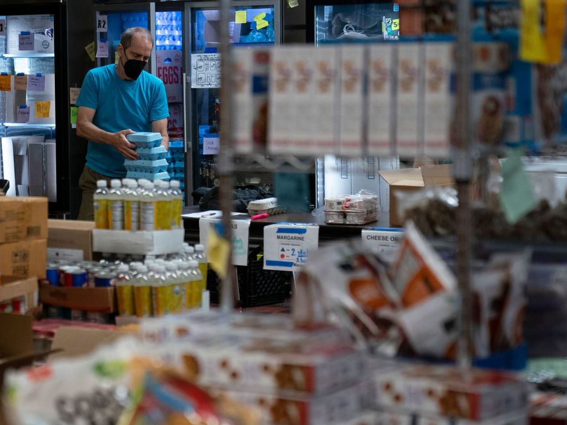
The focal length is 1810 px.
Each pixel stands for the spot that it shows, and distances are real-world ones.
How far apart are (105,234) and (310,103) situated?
4.52 metres

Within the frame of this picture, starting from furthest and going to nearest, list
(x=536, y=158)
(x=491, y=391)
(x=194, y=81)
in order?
1. (x=194, y=81)
2. (x=536, y=158)
3. (x=491, y=391)

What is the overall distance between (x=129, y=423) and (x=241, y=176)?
460 inches

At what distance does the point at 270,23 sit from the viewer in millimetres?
14788

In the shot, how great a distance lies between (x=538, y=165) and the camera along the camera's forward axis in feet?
42.8

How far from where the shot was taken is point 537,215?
17.0 feet

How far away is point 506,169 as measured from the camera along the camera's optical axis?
4248 mm

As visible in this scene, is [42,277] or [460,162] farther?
[42,277]

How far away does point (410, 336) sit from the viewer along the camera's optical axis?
12.4 ft

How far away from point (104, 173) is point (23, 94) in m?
3.59

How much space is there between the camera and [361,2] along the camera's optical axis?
46.5 ft

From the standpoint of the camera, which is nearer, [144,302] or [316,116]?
[316,116]

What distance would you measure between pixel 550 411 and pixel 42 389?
1994 mm

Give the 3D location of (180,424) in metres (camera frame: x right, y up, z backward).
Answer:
(-0.17, -0.35, -3.01)

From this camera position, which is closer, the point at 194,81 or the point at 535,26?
the point at 535,26

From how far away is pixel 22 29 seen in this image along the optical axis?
16318mm

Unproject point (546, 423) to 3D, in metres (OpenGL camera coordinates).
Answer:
(0.68, -0.54, -4.69)

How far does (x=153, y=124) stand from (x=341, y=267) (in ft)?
30.6

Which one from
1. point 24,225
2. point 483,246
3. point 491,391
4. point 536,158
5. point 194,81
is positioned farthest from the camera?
point 194,81

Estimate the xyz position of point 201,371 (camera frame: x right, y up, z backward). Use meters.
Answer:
(-0.16, -0.31, -3.50)

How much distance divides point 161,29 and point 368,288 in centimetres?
1198

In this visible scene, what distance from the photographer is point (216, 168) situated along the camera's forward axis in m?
15.4

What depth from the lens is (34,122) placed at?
16351 mm
